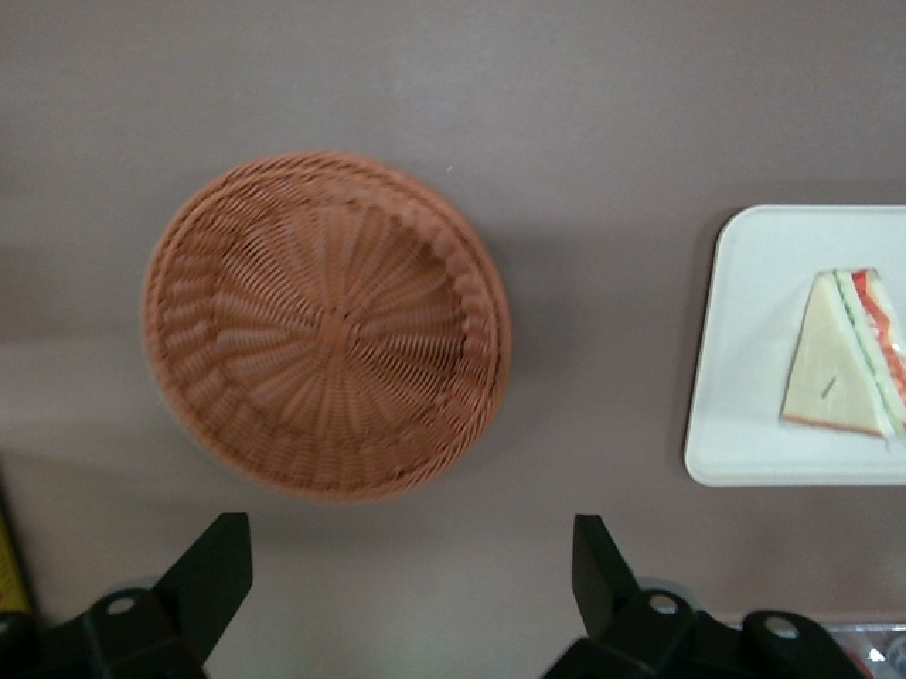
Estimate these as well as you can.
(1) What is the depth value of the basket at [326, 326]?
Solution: About 48.1 centimetres
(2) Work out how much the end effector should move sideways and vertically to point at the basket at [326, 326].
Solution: Left 10.0 centimetres / up 1.7 centimetres
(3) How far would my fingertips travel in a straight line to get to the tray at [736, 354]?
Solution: About 43.1 centimetres
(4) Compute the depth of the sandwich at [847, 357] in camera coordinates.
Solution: About 43.9 centimetres
